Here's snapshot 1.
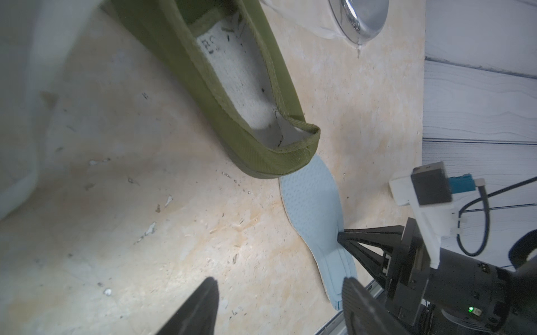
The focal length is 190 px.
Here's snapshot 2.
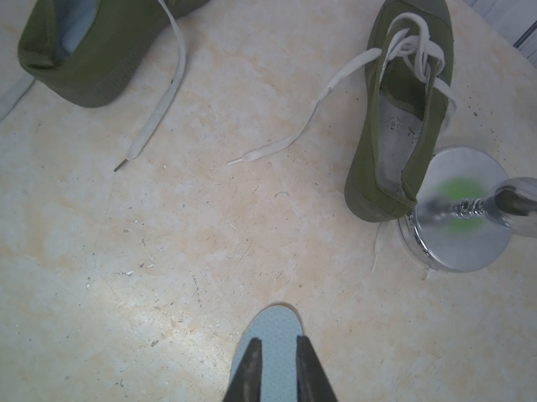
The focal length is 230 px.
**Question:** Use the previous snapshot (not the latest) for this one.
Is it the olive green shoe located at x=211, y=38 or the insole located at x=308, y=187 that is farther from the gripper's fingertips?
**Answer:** The olive green shoe.

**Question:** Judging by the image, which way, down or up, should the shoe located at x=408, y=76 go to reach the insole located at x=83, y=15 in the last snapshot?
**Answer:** Up.

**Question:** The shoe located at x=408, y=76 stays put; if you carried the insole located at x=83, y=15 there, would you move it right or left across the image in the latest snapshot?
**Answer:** Right.

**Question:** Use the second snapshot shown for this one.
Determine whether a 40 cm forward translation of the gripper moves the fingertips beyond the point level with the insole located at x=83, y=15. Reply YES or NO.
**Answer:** YES.

